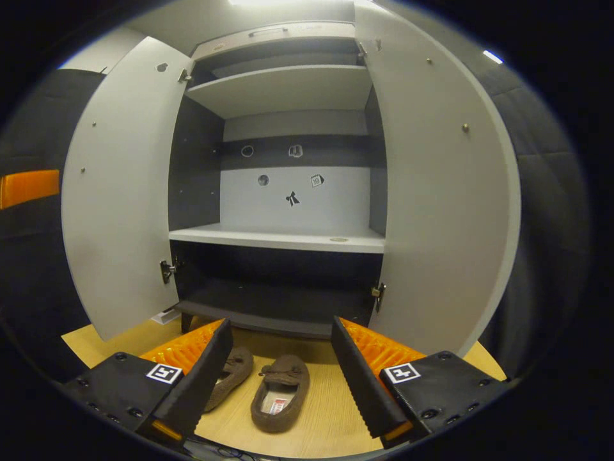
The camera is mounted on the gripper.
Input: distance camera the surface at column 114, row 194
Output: Around 9.1 inches
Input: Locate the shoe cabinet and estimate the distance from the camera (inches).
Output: column 281, row 240, 13.9 inches
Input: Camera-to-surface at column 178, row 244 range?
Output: Around 16.1 inches
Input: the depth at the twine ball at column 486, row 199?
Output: Not in this picture
